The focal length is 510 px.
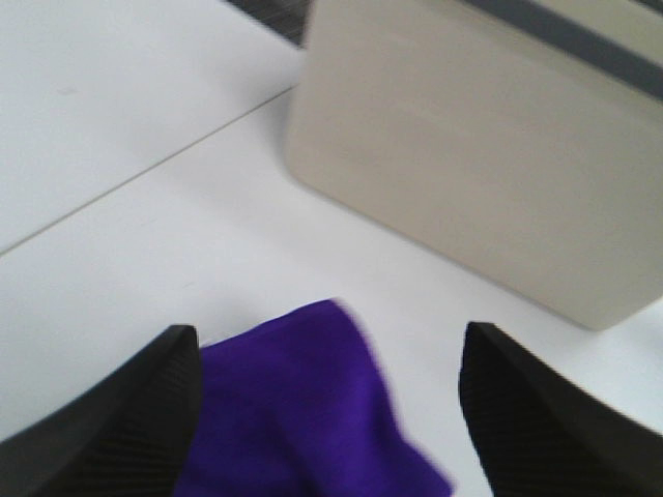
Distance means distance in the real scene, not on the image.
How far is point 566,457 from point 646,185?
0.973 ft

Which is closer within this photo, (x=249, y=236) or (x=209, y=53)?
(x=249, y=236)

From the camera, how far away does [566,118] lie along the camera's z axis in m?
0.305

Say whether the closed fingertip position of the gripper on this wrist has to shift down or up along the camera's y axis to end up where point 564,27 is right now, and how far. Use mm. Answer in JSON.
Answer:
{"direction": "up", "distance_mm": 137}

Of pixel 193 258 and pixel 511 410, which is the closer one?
pixel 511 410

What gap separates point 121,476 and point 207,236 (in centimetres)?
30.3

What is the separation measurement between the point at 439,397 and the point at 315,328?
0.391 ft

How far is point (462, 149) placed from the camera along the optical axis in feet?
1.128

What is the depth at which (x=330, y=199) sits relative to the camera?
0.438 meters

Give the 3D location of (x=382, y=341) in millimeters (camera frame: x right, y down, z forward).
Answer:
(37, 81, 358)

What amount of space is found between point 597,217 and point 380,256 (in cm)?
15.6

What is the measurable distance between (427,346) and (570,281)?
124 mm

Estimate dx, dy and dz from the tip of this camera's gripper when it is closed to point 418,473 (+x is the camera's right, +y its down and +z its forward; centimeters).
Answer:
(4.8, 10.3, 15.9)

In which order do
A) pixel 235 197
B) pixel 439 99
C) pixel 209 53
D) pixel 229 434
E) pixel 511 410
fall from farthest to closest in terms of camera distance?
1. pixel 209 53
2. pixel 235 197
3. pixel 439 99
4. pixel 229 434
5. pixel 511 410

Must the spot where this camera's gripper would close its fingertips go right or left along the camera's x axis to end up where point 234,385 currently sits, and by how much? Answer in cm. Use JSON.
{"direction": "left", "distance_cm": 4.9}

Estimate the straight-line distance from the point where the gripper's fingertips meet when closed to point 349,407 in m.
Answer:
0.155

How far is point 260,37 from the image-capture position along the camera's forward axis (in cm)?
59.4

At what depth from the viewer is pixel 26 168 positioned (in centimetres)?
36.0

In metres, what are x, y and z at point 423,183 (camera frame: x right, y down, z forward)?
(0.069, -0.031, 0.375)

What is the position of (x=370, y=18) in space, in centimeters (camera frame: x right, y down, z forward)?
(2.4, -12.4, 30.6)

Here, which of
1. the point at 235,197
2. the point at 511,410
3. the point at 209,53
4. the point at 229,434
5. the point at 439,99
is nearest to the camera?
the point at 511,410

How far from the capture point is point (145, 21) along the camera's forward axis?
53.4cm

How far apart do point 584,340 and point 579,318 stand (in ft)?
0.071

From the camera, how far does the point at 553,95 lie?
299 mm

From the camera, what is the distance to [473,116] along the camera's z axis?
325mm

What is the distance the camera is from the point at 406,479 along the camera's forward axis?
276 mm
